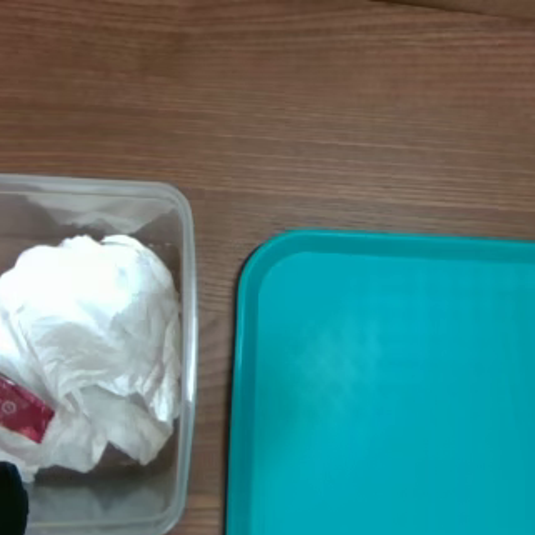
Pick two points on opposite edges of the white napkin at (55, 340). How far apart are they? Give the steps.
Actual size ~ 13.9 cm
Edges: (55, 247), (55, 465)
Size in the image = 465 - 247 = 218 px
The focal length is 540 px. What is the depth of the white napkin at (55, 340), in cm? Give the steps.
Depth = focal length * actual size / size in the image = 540 * 13.9 / 218 = 34.4 cm
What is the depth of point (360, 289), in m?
0.396
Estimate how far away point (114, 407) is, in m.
0.349
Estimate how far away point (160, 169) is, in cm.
39.1
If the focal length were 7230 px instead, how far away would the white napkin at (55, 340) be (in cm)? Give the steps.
Depth = focal length * actual size / size in the image = 7230 * 13.9 / 218 = 461.0 cm
